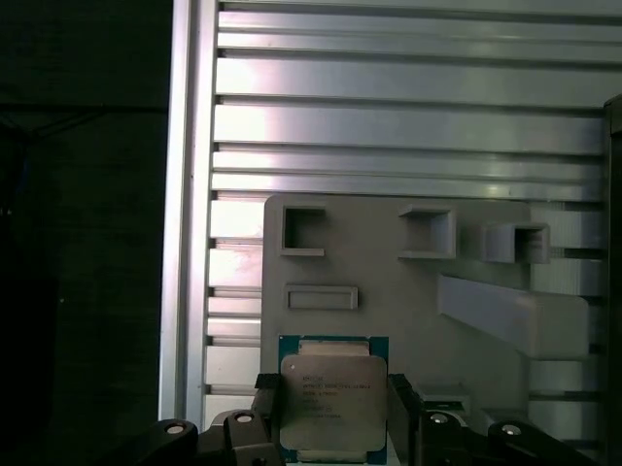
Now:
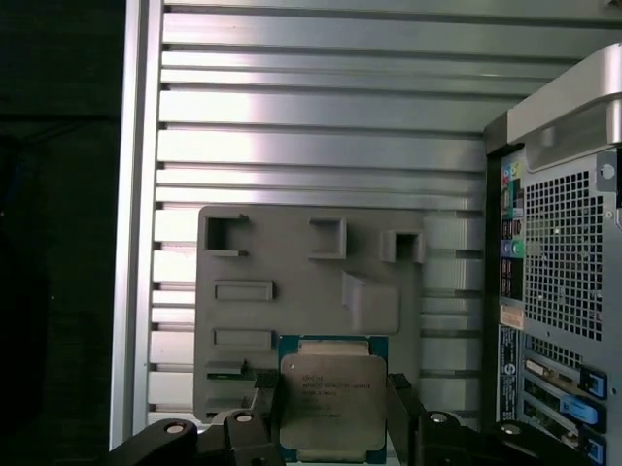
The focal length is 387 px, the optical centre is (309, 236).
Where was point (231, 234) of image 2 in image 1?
[304, 230]
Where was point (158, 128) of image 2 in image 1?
[214, 104]
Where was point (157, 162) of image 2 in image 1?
[213, 144]
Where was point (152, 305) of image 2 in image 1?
[207, 314]
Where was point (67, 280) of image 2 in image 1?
[79, 280]
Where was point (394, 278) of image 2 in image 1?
[498, 282]
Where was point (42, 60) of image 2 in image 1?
[52, 49]
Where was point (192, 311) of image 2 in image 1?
[257, 322]
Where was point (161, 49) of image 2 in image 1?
[218, 10]
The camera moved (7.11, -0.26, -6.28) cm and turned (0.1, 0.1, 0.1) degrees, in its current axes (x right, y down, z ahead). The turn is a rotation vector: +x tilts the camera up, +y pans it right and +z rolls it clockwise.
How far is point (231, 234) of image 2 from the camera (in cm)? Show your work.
Match in image 1: (304, 230)
Lens distortion: small
Without the rotation = (304, 230) rotated by (-0.1, -0.1, -0.1) degrees = (303, 231)
Shift in x = 303 - 231 = 72 px
Pixels from centre = 303 - 309 = -6 px
Depth = (focal length · move right - pixels from centre · move ahead) / shift = (387 · 7.11 - (-6) · (-6.28)) / 72 = (2751.57 - 37.68) / 72 = 2713.89 / 72 = 37.7 cm
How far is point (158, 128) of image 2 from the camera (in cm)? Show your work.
Match in image 1: (214, 104)
Lens distortion: small
Without the rotation = (214, 104) rotated by (-0.1, -0.1, -0.1) degrees = (213, 105)
Shift in x = 213 - 158 = 55 px
Pixels from centre = 213 - 309 = -96 px
Depth = (focal length · move right - pixels from centre · move ahead) / shift = (387 · 7.11 - (-96) · (-6.28)) / 55 = (2751.57 - 602.88) / 55 = 2148.69 / 55 = 39.1 cm
